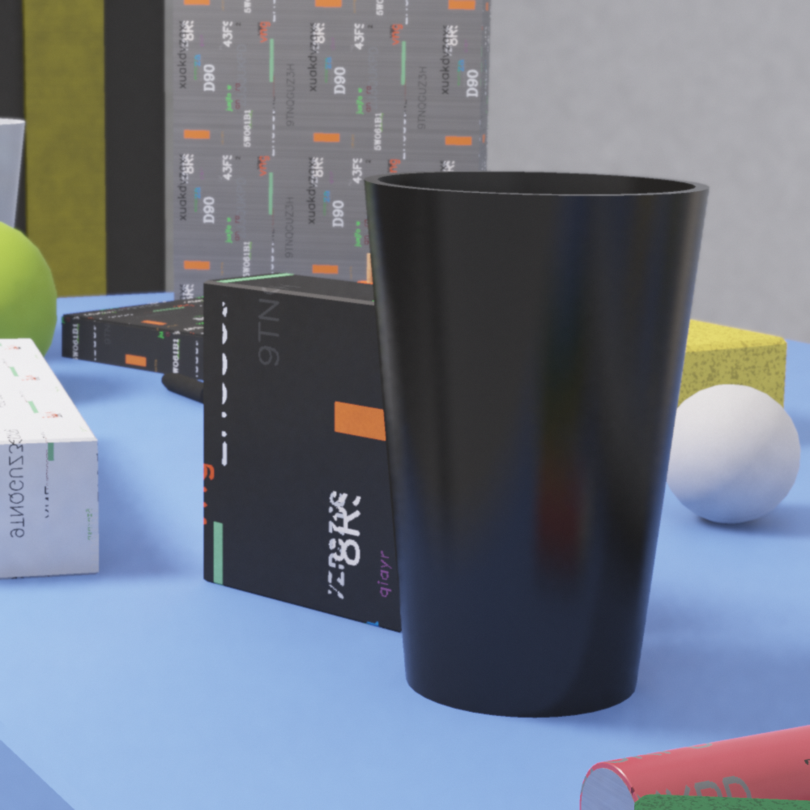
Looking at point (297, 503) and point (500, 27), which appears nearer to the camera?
point (297, 503)

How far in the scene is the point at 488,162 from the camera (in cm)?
365.7

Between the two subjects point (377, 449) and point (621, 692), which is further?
point (377, 449)

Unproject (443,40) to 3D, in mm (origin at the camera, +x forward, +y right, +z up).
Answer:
(1025, 20, 190)

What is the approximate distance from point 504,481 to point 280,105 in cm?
65.4

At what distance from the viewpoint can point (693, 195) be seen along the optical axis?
41.7 cm

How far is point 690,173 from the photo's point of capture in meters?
3.401

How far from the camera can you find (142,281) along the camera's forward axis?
4151 mm

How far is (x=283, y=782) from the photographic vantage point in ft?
1.282

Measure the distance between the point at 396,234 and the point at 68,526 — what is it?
162 mm

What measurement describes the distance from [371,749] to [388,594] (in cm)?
8.5

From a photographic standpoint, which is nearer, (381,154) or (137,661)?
(137,661)

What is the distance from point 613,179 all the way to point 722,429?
14.7cm

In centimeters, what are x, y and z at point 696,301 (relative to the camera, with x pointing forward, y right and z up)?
(342.7, 50.6, 18.0)

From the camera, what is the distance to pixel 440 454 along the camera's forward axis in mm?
422

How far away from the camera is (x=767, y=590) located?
535 mm

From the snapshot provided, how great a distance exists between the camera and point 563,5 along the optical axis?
351.2 cm
